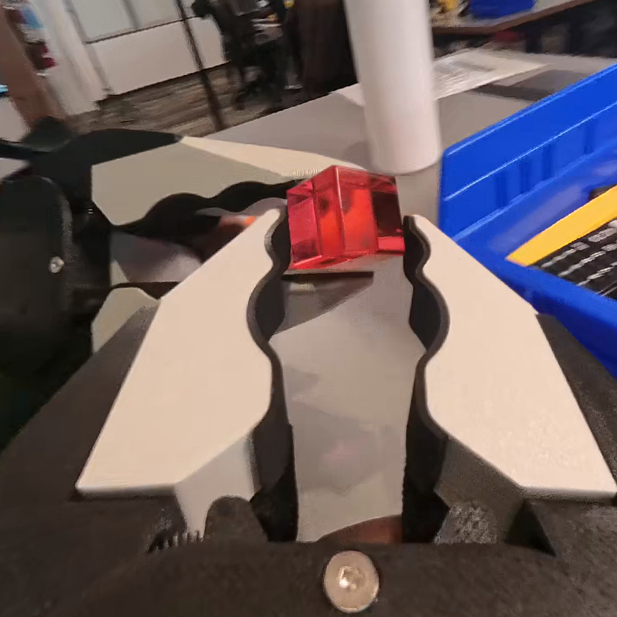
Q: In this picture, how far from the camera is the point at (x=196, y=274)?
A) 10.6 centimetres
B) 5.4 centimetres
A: A) 10.6 centimetres
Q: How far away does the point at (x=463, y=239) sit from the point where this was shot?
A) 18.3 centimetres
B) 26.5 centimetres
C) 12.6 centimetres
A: B) 26.5 centimetres
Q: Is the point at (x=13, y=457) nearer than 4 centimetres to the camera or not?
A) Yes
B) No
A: B) No
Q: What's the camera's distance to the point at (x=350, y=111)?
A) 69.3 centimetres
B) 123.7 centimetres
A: A) 69.3 centimetres
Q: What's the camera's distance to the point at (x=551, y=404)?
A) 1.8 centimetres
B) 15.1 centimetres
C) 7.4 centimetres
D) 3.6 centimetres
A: C) 7.4 centimetres
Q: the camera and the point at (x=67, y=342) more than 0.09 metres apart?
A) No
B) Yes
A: B) Yes
